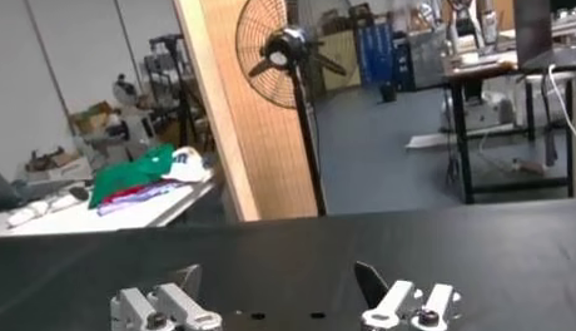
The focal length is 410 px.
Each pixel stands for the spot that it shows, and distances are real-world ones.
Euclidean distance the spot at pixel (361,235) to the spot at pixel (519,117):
344cm
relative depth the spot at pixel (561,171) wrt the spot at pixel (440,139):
-108cm
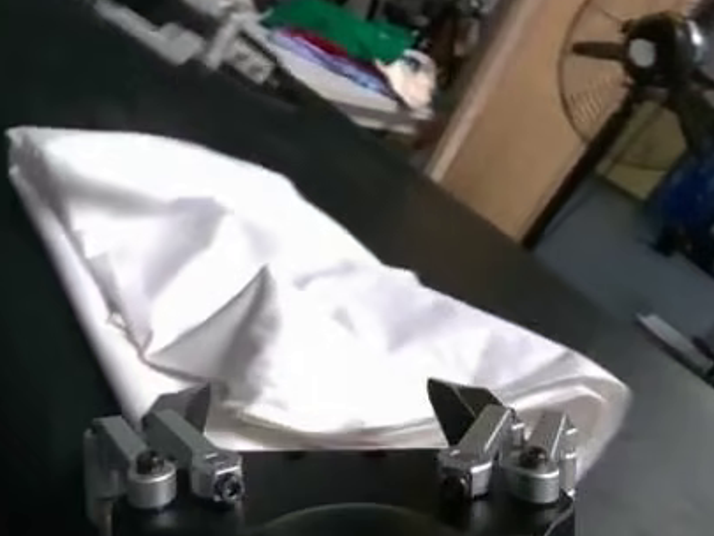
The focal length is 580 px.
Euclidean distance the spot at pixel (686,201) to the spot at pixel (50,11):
694cm
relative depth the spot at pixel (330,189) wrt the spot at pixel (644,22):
-72cm
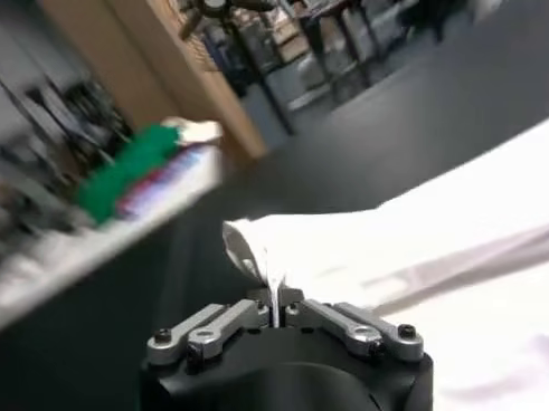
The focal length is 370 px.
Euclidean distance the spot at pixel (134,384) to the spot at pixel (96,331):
15cm
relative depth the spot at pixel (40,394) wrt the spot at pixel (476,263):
15cm
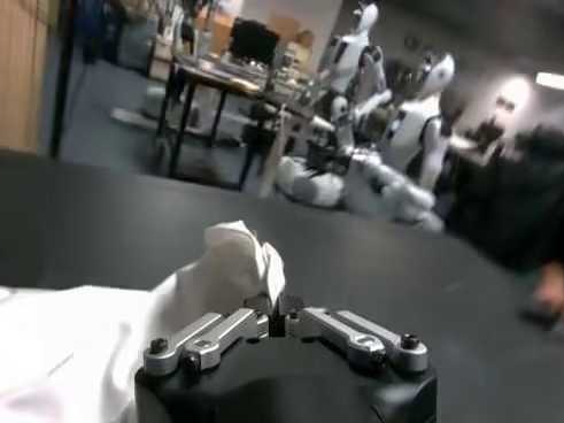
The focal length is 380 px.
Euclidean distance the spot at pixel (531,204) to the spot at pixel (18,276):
239cm
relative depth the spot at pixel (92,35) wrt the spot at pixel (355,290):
506cm
